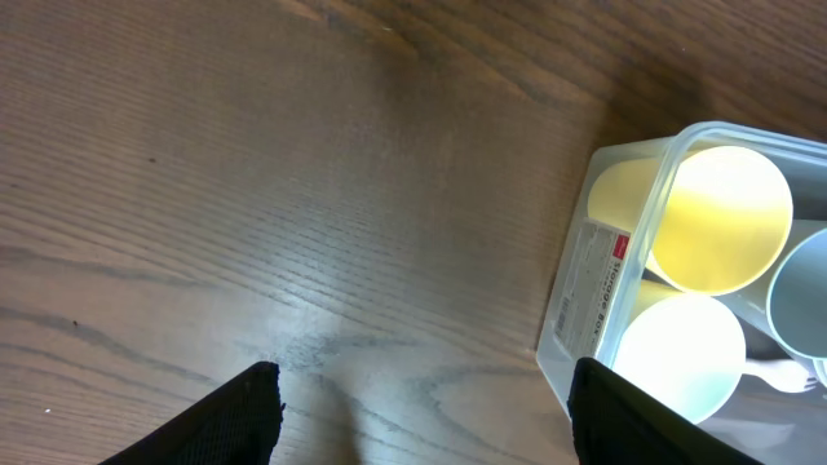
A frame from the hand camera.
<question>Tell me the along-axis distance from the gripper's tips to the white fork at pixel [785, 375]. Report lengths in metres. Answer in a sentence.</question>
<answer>In the gripper's forward direction, the gap from the tips to the white fork at pixel [785, 375] measures 0.168 metres.</answer>
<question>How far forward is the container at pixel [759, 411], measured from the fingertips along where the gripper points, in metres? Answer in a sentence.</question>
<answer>Along where the gripper points, the separation between its tips and the container at pixel [759, 411] is 0.171 metres.</answer>
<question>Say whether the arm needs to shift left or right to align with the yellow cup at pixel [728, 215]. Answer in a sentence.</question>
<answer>Compared with the jaws, the yellow cup at pixel [728, 215] is off to the right.</answer>
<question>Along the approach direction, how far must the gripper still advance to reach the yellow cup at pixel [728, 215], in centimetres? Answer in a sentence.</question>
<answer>Along the tool axis, the yellow cup at pixel [728, 215] sits beyond the tool tip by 14.0 centimetres.</answer>
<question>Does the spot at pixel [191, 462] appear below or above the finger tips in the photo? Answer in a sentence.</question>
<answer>The spot at pixel [191, 462] appears below the finger tips in the photo.</answer>
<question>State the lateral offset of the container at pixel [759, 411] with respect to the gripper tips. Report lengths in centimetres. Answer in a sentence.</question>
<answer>The side-to-side move that centers the gripper on the container at pixel [759, 411] is 28.0 centimetres to the right.</answer>
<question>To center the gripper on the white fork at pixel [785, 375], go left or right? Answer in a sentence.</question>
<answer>Relative to the end effector, the white fork at pixel [785, 375] falls on the right.</answer>
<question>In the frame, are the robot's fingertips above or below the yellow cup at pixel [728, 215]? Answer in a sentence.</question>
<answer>The robot's fingertips appear below the yellow cup at pixel [728, 215] in the frame.</answer>
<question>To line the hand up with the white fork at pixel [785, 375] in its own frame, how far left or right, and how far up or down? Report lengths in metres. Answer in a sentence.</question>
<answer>To center the white fork at pixel [785, 375] on the tool axis, the gripper moves 0.282 metres to the right and 0.165 metres down.</answer>
